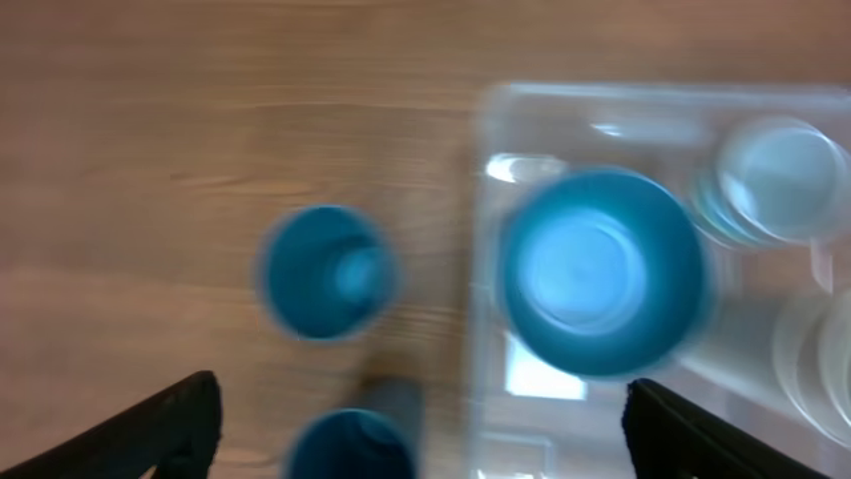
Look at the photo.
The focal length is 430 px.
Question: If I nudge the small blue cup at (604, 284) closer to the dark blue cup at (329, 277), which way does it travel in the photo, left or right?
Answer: left

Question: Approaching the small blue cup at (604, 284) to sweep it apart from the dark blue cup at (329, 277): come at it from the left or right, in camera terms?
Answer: left

